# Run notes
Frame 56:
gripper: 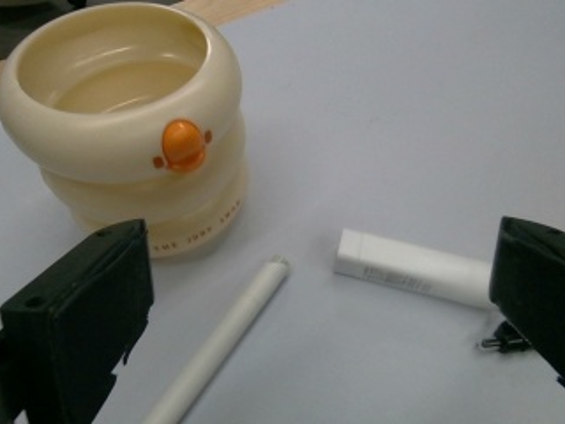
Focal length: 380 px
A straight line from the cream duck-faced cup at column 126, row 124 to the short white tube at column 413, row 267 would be 15 centimeters long.
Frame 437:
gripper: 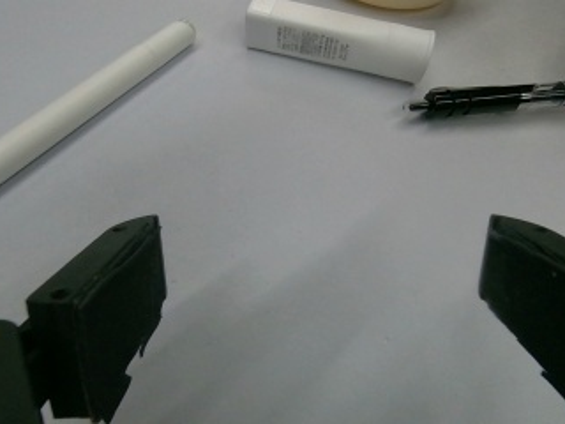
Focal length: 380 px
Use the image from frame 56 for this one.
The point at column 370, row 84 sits 31 centimeters from the camera.
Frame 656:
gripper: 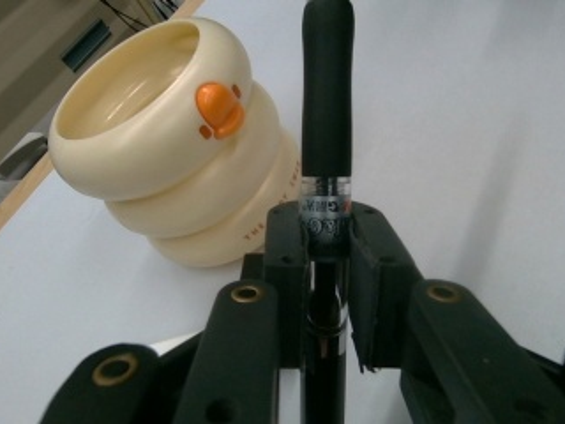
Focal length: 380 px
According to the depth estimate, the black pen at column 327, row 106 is 9 centimeters from the camera.
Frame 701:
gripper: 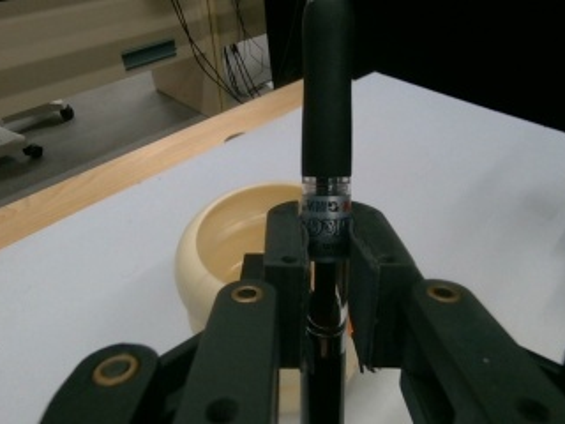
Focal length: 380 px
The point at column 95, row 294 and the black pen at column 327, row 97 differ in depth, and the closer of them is the black pen at column 327, row 97.
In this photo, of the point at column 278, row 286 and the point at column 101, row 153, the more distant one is the point at column 101, row 153.
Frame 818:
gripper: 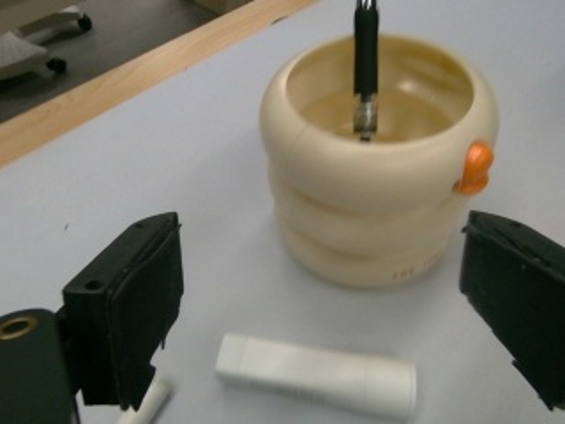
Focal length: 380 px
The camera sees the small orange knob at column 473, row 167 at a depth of 14 centimeters.
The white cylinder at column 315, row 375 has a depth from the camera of 17 centimeters.
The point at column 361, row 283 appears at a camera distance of 20 centimeters.
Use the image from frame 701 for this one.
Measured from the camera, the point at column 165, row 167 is 45 centimeters away.
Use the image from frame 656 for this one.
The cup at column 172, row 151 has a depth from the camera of 15 centimeters.
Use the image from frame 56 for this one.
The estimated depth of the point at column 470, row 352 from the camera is 19 centimeters.
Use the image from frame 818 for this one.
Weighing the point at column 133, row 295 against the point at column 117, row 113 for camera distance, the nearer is the point at column 133, row 295.
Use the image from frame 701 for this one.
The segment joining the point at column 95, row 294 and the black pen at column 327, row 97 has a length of 26 centimeters.
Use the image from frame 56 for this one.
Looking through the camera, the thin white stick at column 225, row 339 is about 18 centimeters away.
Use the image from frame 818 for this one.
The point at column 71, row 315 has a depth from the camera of 6 centimeters.
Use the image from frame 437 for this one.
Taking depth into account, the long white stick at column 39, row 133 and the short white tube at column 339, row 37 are 13 centimeters apart.
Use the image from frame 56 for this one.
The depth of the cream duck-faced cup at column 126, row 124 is 14 centimeters.
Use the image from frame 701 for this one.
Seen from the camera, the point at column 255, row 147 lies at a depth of 44 centimeters.
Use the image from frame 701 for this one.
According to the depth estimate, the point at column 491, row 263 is 30 centimeters from the camera.
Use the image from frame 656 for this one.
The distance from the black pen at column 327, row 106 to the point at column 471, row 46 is 20 centimeters.
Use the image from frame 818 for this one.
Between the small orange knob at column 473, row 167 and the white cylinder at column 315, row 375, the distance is 11 centimeters.
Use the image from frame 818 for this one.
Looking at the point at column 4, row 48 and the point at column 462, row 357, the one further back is the point at column 4, row 48.
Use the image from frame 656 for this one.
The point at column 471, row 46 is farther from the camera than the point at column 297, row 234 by 15 centimeters.
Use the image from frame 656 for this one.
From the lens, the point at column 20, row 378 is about 23 centimeters away.
